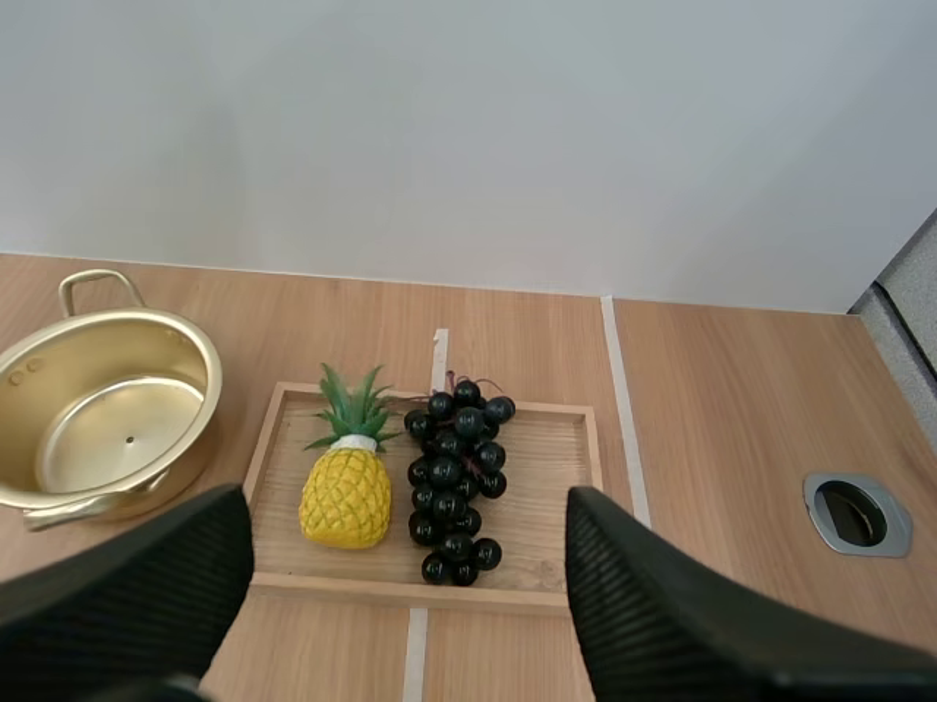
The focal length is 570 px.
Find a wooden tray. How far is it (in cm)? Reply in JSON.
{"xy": [551, 445], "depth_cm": 45.9}
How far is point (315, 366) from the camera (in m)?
0.503
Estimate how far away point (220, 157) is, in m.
0.466
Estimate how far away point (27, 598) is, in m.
0.065
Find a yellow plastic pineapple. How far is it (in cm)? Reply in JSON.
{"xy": [346, 493], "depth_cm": 36.1}
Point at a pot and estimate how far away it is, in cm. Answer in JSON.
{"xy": [109, 394], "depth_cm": 45.8}
